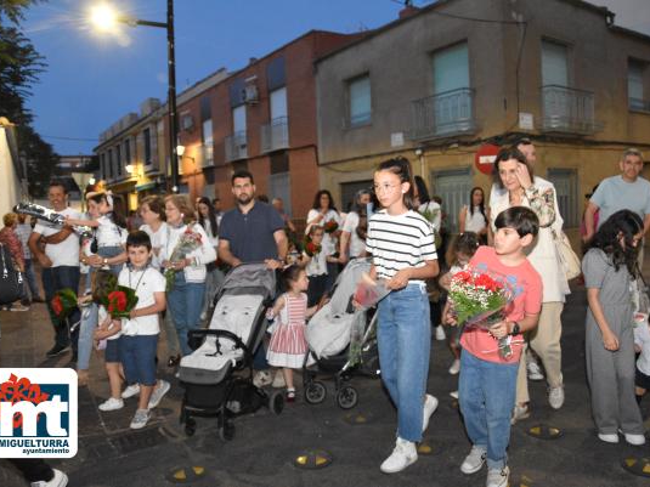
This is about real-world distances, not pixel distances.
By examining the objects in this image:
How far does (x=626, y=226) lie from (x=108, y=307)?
4.15 meters

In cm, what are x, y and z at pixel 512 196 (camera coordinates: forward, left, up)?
(426, -155, 39)

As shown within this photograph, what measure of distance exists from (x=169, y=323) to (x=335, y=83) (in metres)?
14.7

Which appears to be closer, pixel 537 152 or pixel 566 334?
pixel 566 334

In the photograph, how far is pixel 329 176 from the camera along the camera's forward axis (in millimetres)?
19890

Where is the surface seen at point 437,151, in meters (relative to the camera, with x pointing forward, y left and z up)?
(15.54, -3.40, 2.78)

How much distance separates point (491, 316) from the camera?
9.93 feet

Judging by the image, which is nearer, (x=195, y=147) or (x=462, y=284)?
(x=462, y=284)

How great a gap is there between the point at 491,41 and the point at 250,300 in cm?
1175

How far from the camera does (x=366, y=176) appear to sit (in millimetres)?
18057

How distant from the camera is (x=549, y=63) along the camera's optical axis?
1484 cm

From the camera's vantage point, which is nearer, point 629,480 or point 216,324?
point 629,480

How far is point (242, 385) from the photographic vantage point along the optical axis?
438 centimetres

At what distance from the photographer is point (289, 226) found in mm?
9424

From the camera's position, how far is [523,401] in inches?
168

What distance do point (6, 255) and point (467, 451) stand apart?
11.7ft

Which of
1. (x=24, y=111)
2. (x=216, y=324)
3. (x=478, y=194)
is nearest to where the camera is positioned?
(x=216, y=324)

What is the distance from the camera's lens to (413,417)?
11.8 feet

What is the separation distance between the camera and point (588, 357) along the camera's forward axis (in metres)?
3.96

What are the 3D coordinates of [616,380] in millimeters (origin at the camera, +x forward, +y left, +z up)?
(3850, -2178, -1025)

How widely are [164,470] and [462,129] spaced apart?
499 inches

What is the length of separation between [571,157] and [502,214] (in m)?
13.5

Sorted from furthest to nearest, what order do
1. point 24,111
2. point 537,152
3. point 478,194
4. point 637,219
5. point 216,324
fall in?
1. point 24,111
2. point 537,152
3. point 478,194
4. point 216,324
5. point 637,219
